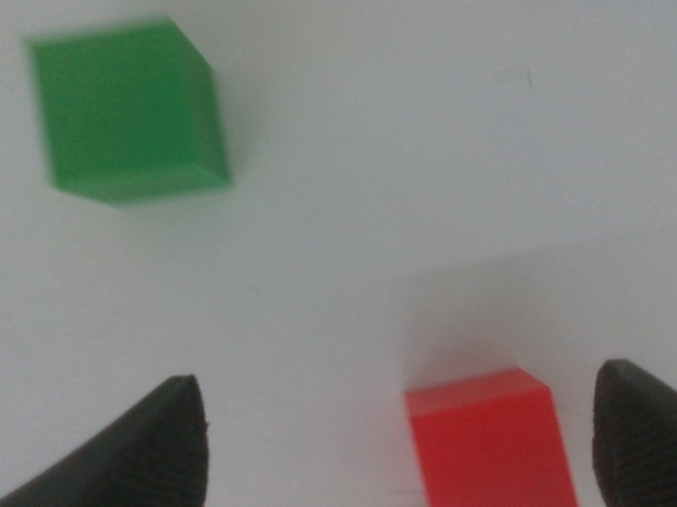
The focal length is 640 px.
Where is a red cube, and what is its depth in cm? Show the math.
Location: (490, 449)
Endpoints: (419, 464), (560, 431)
Size in pixels = √((560 − 419)² + (464 − 431)²) = 145 px
Real size ≈ 4.7 cm
Distance = focal length × real size / size in pixels = 640 × 4.7 / 145 = 20.7 cm
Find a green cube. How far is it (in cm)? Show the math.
Location: (129, 107)
Endpoints: (114, 28), (144, 199)
Size in pixels = √((144 − 114)² + (199 − 28)²) = 174 px
Real size ≈ 6.2 cm
Distance = focal length × real size / size in pixels = 640 × 6.2 / 174 = 22.8 cm
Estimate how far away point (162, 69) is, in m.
0.214
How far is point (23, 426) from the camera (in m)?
0.254
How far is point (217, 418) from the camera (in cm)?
25.5
